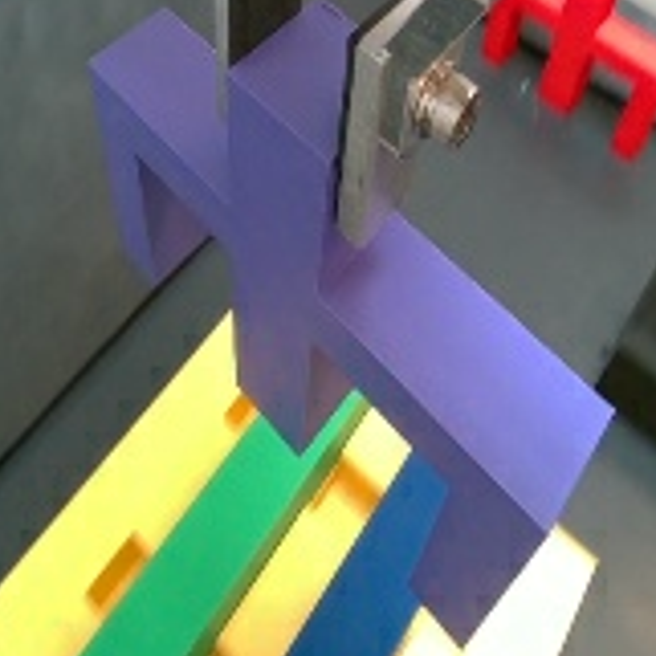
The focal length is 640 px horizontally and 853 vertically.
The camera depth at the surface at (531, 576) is 34.6 cm.
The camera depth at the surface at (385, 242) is 16.9 cm.
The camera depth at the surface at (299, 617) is 32.5 cm.
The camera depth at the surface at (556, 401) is 15.2 cm.
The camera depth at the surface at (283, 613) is 32.5 cm.
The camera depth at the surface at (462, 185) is 54.2 cm.
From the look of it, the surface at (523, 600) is 34.0 cm from the camera.
